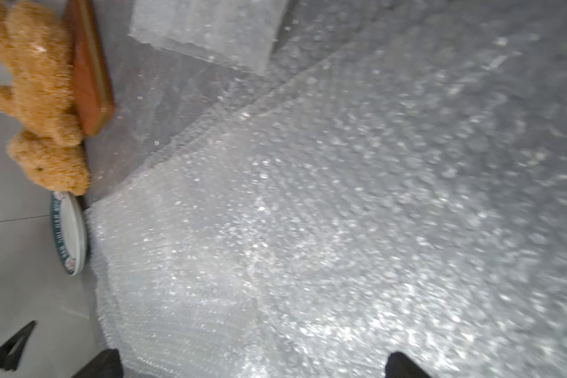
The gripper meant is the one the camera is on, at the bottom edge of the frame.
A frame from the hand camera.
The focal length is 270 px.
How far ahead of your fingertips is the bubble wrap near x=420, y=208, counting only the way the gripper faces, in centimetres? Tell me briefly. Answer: 8.9 cm or so.
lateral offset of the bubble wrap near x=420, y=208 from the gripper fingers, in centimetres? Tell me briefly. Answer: Around 9.9 cm to the right.
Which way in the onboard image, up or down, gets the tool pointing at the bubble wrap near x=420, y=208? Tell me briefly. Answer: Move the hand up.
